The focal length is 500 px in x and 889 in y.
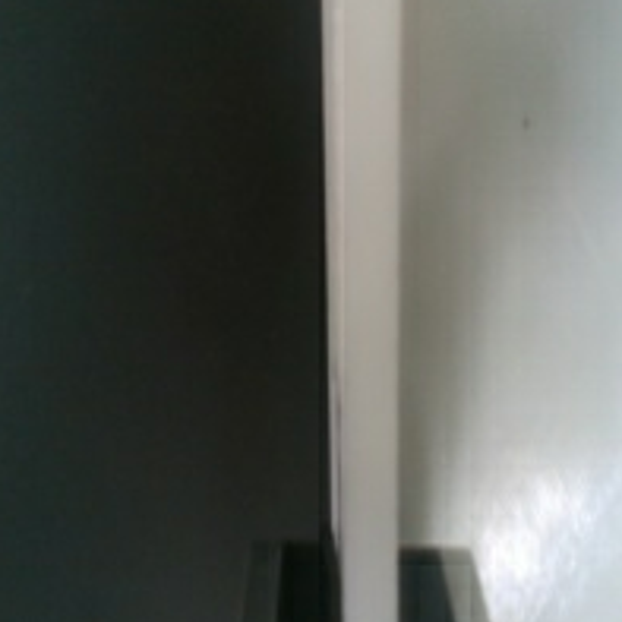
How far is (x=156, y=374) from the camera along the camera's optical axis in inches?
4.79

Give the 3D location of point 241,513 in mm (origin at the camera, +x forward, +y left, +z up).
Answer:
(128, 18, -29)

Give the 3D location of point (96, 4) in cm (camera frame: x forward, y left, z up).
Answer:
(11.0, 4.7, 3.7)

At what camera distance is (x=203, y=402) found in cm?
12.3

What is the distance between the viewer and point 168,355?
12.1cm

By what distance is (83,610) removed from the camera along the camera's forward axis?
0.427 feet

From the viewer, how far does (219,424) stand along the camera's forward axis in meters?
0.12

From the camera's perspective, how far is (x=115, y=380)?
12.2 cm

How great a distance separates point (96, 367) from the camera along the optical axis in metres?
0.12

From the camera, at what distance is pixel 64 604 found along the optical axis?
0.13 metres

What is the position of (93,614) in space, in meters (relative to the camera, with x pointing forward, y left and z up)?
(0.130, 0.056, -0.044)

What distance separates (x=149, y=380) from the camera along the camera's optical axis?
12.2 cm
